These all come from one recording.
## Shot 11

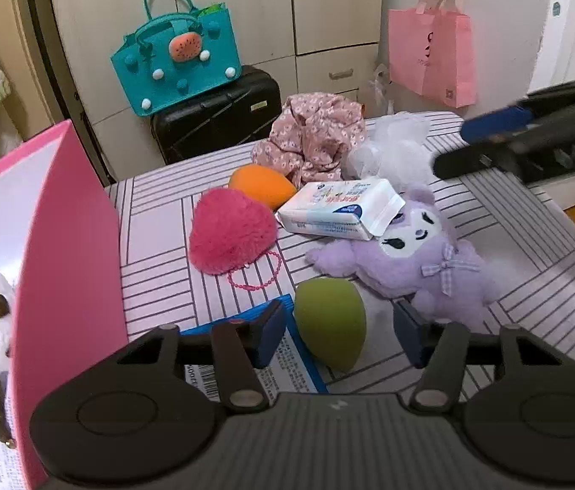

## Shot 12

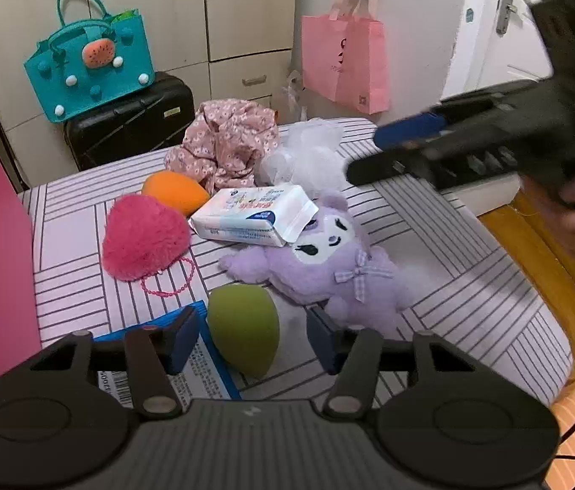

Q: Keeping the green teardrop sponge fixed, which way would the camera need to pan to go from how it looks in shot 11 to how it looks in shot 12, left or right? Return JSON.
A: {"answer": "right"}
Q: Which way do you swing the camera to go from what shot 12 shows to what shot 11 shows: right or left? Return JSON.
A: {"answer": "left"}
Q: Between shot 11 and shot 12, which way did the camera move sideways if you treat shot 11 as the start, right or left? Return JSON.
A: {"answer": "right"}
